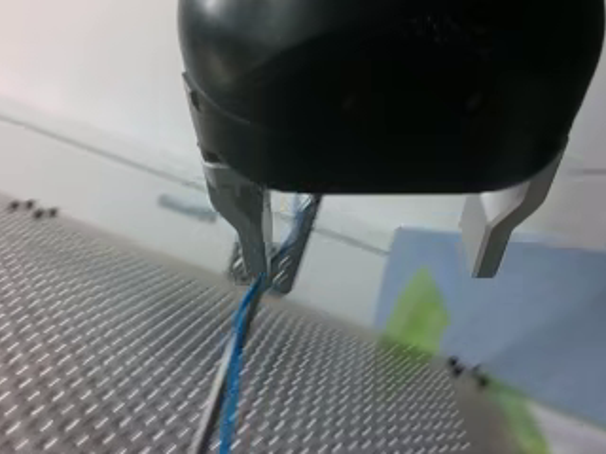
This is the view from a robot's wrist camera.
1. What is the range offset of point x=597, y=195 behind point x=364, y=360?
approximately 657 mm
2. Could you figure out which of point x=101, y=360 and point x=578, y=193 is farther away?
point x=578, y=193
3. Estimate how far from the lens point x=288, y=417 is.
approximately 388 mm
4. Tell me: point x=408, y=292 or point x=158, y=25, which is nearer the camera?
point x=408, y=292
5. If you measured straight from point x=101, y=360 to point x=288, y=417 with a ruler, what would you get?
approximately 129 mm
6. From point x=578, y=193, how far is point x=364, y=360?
approximately 868 mm
